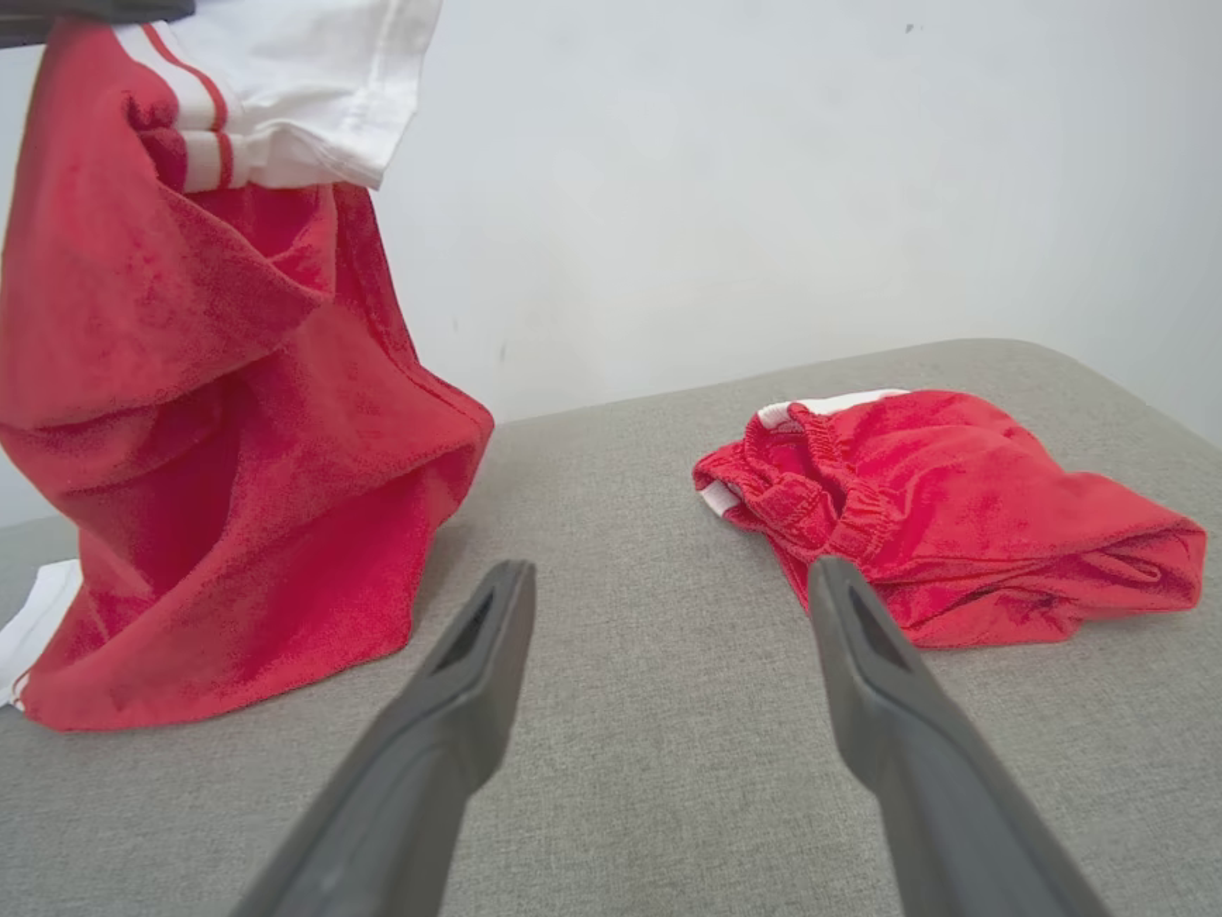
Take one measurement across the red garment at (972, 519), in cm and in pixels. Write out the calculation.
Physical span ≈ 18.3 cm
Edge pixels: (728, 519), (1187, 519)
Apparent span = 1187 − 728 = 459 px
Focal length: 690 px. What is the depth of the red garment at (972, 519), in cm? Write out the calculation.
Depth = focal length × physical span ÷ apparent span = 690 × 18.3 ÷ 459 = 27.5 cm
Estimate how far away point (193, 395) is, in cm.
23.6
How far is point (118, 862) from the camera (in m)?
0.23
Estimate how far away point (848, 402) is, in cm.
35.9
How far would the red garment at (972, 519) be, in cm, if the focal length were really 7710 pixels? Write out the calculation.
Depth = focal length × physical span ÷ apparent span = 7710 × 18.3 ÷ 459 = 307.4 cm
